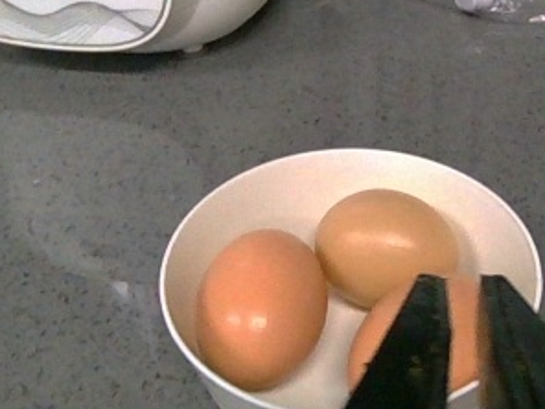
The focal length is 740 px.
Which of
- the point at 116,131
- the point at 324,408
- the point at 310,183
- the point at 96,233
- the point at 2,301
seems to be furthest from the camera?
the point at 116,131

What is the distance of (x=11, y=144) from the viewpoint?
1.273ft

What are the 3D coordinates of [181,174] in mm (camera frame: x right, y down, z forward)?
(-42, -15, 358)

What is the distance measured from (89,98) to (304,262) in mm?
221

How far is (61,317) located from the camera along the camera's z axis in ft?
0.954

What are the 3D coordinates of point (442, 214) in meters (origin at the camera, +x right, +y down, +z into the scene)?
(0.063, 0.004, 0.267)

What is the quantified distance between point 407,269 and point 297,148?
0.453 feet

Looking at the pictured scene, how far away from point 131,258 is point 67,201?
54 mm

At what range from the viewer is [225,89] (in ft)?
1.380

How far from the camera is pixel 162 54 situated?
1.509 ft

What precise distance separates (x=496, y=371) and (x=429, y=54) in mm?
386

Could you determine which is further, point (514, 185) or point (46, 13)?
point (46, 13)

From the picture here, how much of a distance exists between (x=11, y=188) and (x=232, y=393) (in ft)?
0.661

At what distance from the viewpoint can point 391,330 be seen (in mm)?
86

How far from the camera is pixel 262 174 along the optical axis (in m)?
0.273

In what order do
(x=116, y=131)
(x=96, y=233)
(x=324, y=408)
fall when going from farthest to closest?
(x=116, y=131), (x=96, y=233), (x=324, y=408)

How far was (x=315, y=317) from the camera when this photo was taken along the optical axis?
0.788ft

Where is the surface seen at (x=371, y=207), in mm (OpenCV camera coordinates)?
(35, 1, 257)

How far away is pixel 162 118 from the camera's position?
0.399m

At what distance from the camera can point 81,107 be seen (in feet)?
1.352

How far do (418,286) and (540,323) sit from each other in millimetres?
16

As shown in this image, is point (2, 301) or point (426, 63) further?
point (426, 63)

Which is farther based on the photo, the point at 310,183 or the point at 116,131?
the point at 116,131
